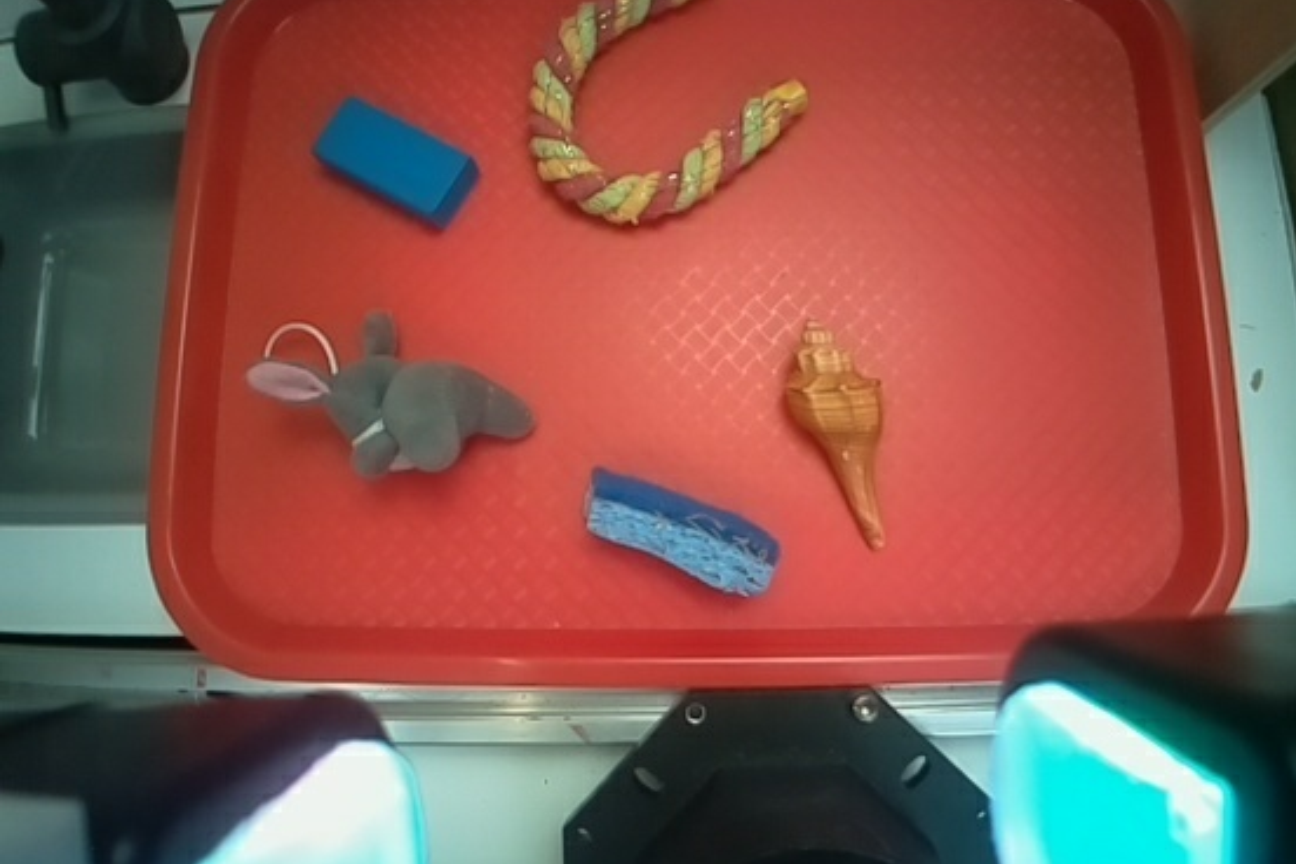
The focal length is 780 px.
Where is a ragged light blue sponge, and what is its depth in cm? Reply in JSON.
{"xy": [682, 534], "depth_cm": 26.5}
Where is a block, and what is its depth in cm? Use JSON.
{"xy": [395, 158], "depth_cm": 29.7}
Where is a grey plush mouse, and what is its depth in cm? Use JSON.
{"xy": [409, 409], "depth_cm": 26.0}
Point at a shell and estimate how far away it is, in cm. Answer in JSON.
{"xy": [839, 426], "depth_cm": 27.7}
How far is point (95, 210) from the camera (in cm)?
31.3
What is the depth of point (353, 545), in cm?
28.9
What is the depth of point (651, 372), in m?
0.297
